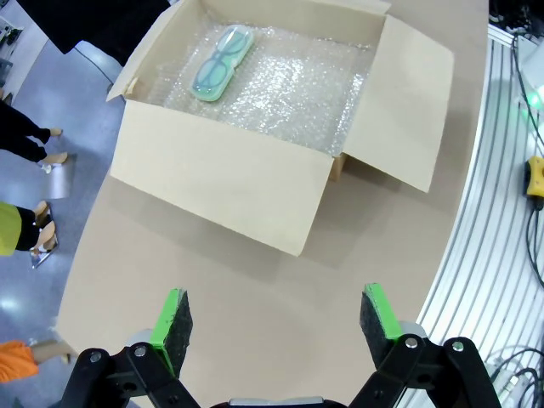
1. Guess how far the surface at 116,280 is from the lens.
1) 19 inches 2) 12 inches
1
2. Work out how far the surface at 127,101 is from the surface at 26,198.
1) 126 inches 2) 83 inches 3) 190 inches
2
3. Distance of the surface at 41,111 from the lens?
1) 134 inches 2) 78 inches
2
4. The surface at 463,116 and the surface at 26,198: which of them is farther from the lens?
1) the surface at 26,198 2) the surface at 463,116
1
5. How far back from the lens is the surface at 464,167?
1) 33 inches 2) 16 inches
2
